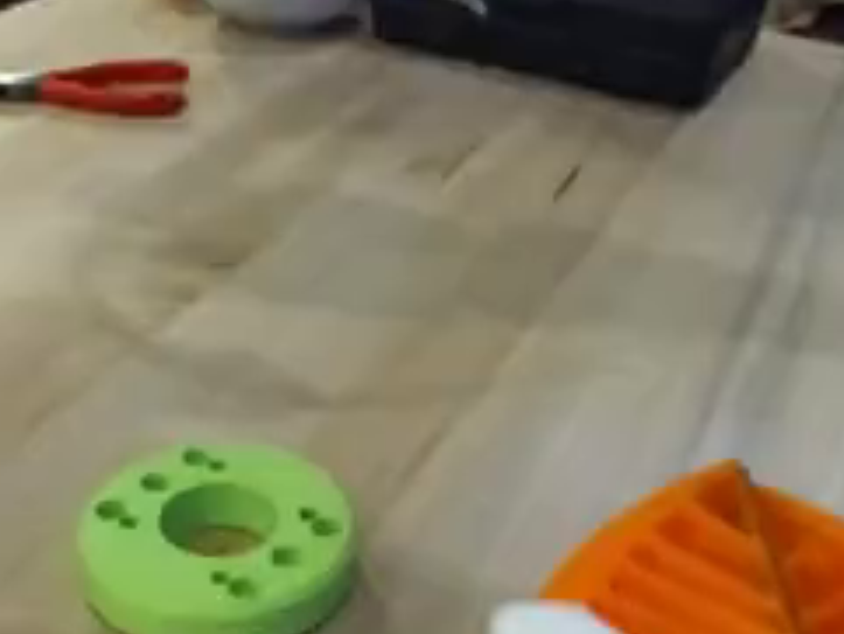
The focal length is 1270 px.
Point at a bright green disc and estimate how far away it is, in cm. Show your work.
Position in the image: (218, 520)
Opposite edges: (78, 549), (351, 549)
Size in the image = 351 − 78 = 273 px
Actual size ≈ 8.5 cm
Distance from the camera = focal length × actual size ÷ size in the image = 1270 × 8.5 ÷ 273 = 39.5 cm
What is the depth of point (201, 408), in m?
0.496
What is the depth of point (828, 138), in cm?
77.3
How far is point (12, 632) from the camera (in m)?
0.391
